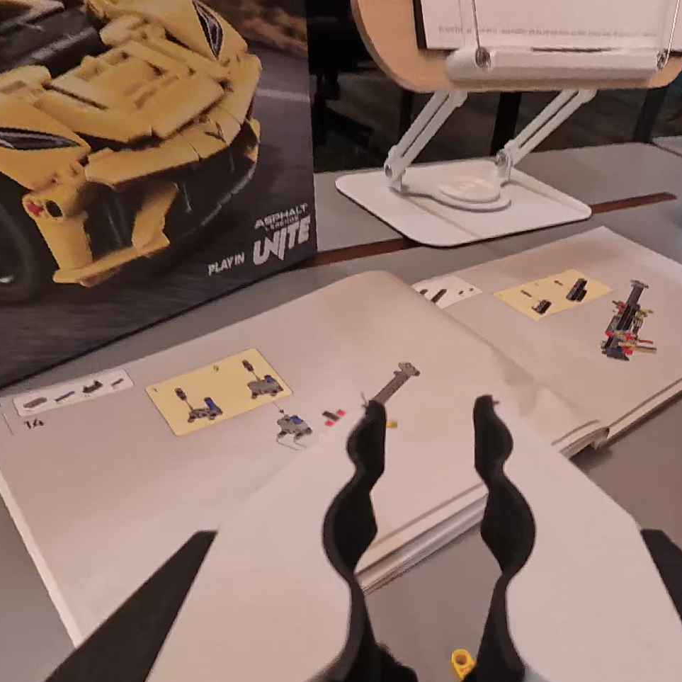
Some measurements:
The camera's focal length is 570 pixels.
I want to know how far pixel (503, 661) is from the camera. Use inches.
2.5
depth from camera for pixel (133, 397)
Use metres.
0.325
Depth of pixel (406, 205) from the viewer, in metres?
0.574
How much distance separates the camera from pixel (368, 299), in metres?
0.387
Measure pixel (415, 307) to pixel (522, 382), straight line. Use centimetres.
9.1
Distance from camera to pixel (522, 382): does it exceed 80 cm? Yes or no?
no
